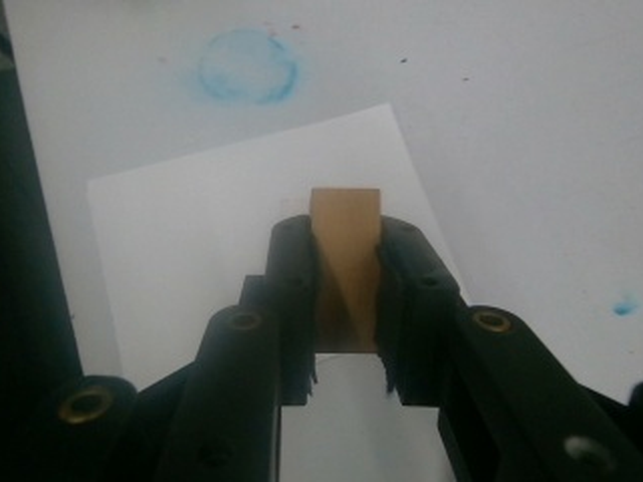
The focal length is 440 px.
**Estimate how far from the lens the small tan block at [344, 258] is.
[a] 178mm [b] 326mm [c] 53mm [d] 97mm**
[d] 97mm

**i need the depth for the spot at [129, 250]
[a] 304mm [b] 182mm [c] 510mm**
[b] 182mm

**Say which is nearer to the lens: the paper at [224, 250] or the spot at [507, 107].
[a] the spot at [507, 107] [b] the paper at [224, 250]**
[b] the paper at [224, 250]

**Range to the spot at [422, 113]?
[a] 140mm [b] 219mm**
[b] 219mm

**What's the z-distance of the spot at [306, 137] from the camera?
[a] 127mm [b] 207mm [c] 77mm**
[b] 207mm

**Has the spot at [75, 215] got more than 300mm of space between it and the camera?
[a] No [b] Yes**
[a] No

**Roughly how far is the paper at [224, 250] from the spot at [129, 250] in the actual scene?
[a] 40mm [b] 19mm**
[a] 40mm

